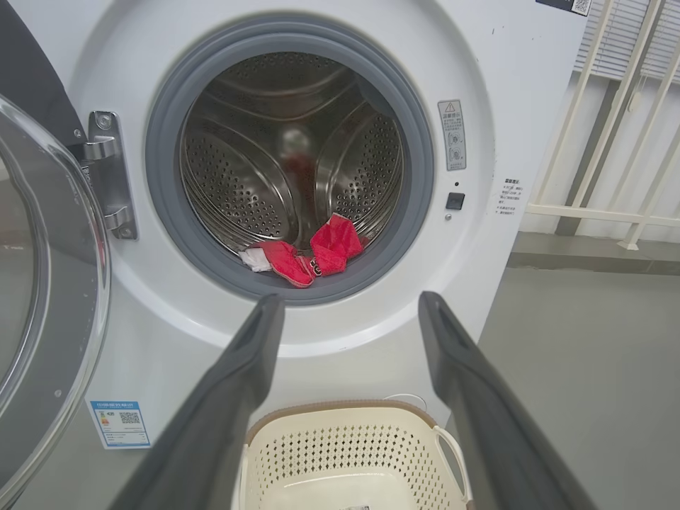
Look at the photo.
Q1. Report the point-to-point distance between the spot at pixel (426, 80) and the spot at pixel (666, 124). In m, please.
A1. 1.38 m

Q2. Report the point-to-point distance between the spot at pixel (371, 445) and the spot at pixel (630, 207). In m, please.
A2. 1.45 m

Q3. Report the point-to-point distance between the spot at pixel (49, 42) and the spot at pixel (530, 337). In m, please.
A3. 1.14 m

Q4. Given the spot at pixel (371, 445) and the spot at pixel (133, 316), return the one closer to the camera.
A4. the spot at pixel (133, 316)

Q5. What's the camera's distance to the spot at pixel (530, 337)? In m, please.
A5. 0.98 m

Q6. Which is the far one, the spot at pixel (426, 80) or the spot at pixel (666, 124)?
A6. the spot at pixel (666, 124)

